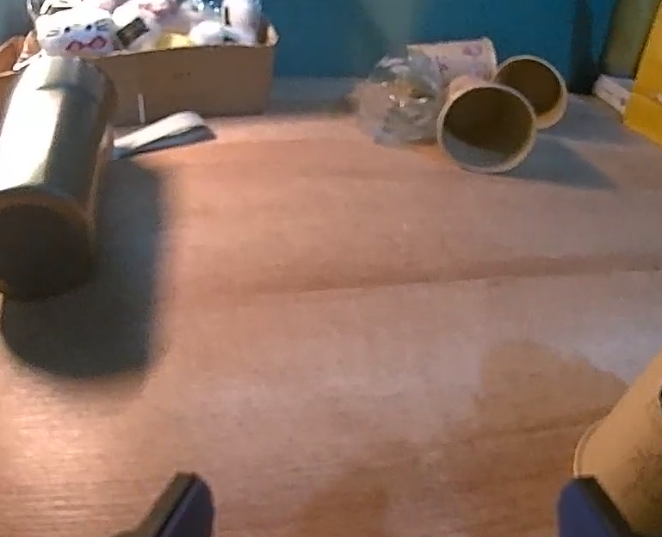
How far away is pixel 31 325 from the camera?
22.9cm

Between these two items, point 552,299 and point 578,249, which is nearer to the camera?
point 552,299

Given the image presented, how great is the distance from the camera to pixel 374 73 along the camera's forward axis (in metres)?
0.42

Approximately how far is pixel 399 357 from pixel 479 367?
0.04m

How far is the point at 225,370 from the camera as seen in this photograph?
21.7 centimetres

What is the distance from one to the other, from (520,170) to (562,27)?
29.6cm

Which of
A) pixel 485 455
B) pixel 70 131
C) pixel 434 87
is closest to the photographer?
pixel 485 455

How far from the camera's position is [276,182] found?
345 mm

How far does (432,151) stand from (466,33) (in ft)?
0.77

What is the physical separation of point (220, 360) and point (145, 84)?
10.88 inches

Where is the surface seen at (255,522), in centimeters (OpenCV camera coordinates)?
(-2.7, 8.5, 16.4)

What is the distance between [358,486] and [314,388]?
4.8cm

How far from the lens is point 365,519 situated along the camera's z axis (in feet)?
0.55

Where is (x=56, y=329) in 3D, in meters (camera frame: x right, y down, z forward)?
(-0.132, 0.024, 0.228)

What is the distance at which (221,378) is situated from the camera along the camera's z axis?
214 millimetres

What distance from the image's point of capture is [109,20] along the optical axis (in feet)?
1.18

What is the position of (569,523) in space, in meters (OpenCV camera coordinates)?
(0.052, 0.054, 0.096)

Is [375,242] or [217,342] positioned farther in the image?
[375,242]

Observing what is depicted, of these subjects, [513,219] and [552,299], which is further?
[513,219]

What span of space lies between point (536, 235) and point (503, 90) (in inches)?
4.59

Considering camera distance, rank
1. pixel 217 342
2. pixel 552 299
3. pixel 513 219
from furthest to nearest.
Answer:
pixel 513 219, pixel 552 299, pixel 217 342

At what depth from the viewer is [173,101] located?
412mm

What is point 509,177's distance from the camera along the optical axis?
0.38m
